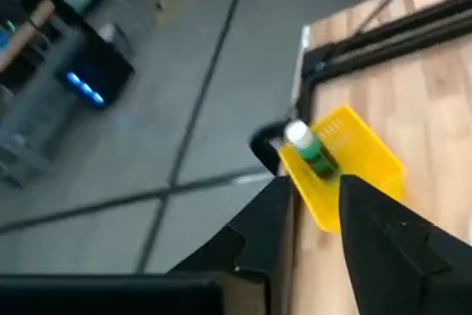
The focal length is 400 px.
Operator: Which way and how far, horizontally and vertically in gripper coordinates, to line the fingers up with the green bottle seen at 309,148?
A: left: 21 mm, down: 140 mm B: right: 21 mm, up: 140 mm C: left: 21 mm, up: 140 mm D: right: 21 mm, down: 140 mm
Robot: D
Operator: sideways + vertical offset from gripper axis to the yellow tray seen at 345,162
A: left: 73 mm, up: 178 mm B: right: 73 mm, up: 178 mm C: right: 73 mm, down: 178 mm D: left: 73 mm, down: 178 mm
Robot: C
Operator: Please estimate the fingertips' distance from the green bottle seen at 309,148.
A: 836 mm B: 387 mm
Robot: B
